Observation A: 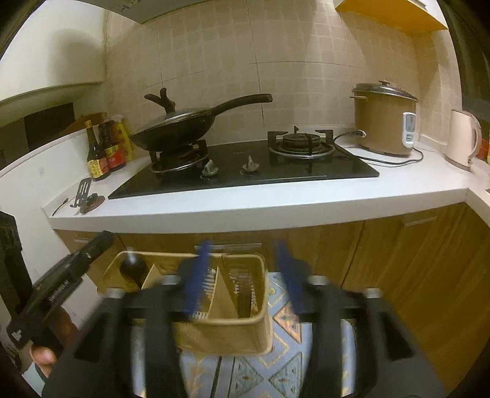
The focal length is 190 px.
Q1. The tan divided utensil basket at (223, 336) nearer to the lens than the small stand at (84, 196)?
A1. yep

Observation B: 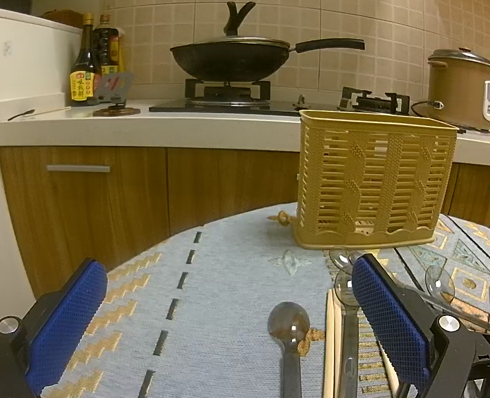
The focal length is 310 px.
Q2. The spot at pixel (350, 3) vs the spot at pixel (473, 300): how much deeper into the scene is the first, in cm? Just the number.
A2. 68.3

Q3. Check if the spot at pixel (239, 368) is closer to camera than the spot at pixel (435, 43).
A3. yep

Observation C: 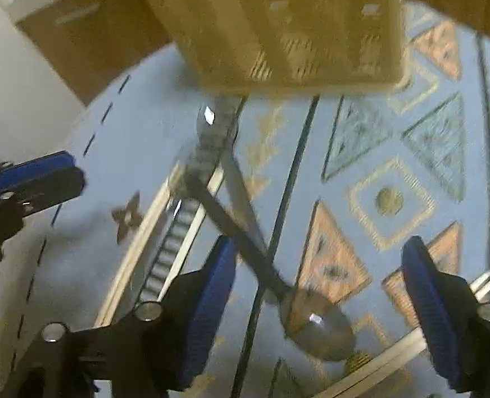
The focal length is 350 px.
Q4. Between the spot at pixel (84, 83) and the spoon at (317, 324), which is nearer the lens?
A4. spoon at (317, 324)

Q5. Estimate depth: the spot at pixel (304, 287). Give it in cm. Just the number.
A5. 19.6

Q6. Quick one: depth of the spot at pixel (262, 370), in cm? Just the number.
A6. 18.3

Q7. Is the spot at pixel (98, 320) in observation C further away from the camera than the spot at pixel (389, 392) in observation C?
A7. yep

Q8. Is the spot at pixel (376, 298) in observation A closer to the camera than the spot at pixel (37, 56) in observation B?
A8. yep

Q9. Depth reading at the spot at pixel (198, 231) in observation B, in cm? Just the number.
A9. 37.2

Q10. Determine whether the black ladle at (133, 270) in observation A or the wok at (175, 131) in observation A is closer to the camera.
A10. black ladle

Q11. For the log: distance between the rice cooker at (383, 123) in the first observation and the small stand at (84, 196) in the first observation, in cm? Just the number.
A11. 92.6

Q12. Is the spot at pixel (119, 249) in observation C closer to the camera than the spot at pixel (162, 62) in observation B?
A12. yep

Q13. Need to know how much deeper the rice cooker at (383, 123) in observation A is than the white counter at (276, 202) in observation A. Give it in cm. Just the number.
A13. 12.8

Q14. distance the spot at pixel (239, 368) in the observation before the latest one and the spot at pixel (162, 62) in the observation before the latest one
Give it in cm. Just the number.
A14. 103.2

